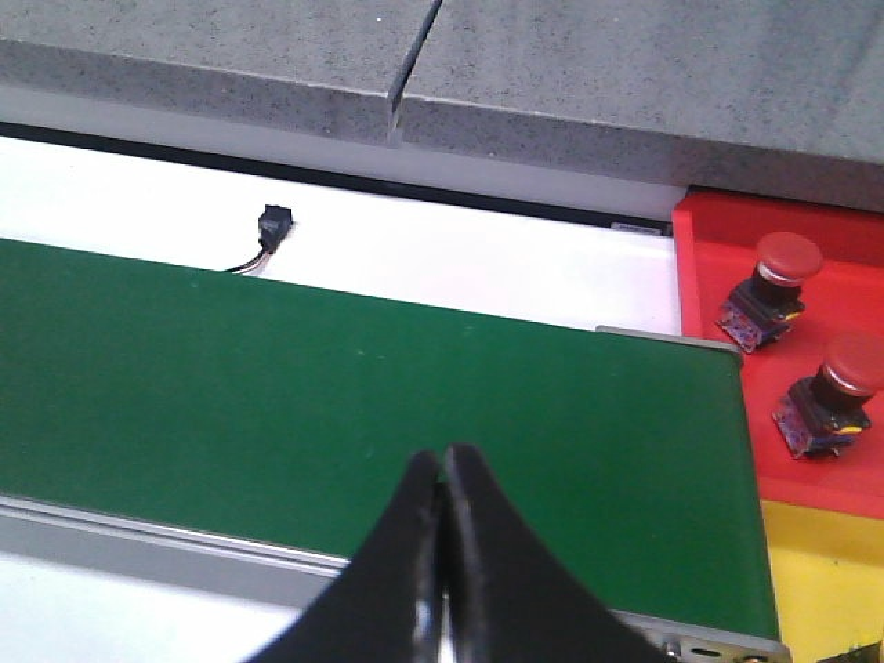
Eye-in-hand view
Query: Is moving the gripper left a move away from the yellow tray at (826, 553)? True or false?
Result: true
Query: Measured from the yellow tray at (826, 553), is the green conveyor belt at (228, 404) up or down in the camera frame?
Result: up
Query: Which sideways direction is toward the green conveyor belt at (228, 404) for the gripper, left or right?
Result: left
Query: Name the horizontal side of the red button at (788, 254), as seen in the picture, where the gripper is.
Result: left
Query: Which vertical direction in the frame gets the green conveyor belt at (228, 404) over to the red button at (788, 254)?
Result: up
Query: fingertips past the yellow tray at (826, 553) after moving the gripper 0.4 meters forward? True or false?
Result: true
